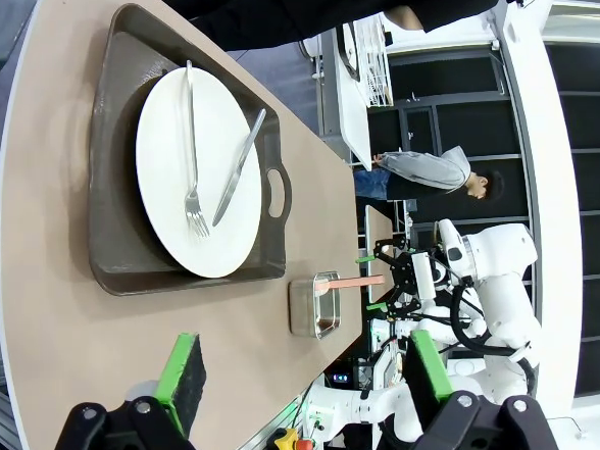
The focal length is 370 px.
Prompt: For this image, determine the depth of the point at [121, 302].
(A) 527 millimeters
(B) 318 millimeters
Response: B

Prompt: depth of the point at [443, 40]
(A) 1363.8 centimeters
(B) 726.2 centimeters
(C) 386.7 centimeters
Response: C

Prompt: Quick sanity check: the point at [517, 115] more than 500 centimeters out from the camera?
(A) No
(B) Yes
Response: A

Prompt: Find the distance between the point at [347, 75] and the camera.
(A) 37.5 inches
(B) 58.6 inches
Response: B

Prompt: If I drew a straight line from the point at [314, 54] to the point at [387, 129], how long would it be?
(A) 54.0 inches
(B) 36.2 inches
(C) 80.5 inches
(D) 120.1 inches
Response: A

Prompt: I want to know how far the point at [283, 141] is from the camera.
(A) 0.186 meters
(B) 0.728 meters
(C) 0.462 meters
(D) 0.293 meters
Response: B

